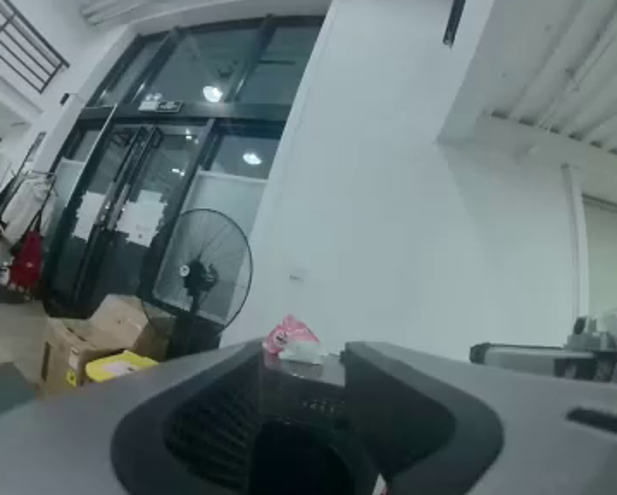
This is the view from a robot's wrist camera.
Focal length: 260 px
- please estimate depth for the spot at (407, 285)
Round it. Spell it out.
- One hundred fifty-eight centimetres
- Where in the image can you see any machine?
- (311, 368)
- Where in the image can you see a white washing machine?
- White washing machine not found
